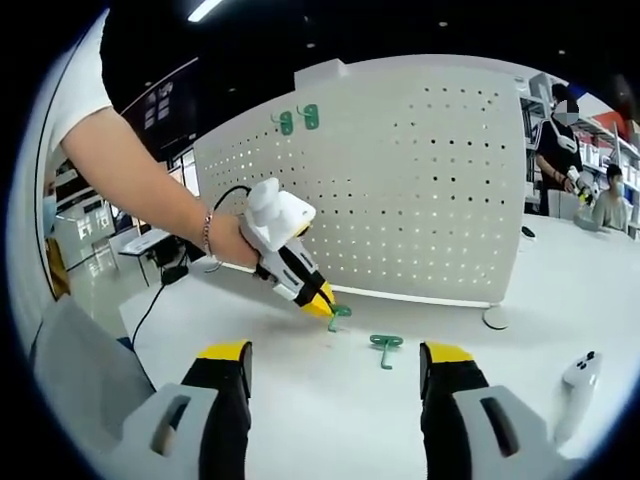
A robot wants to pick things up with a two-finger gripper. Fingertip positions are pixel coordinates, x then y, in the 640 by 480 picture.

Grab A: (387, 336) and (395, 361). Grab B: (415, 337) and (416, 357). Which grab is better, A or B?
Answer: A

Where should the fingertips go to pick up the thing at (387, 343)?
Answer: [[368, 354], [395, 333]]

